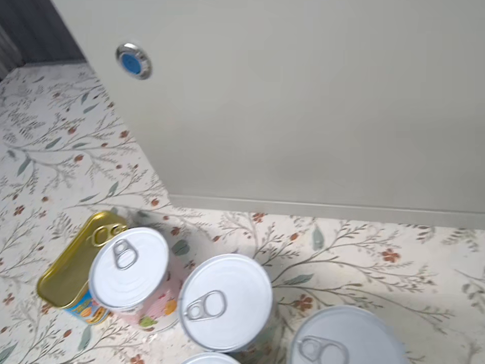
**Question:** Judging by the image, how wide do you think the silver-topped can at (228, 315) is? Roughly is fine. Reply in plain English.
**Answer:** Around 7 centimetres across.

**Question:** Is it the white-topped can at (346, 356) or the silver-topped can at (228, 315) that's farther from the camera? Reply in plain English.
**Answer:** Looks like the silver-topped can.

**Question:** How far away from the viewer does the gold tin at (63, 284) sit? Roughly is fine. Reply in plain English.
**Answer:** Depth: 32 centimetres.

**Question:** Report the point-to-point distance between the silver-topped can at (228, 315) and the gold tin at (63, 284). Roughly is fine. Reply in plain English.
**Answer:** 17 centimetres or so.

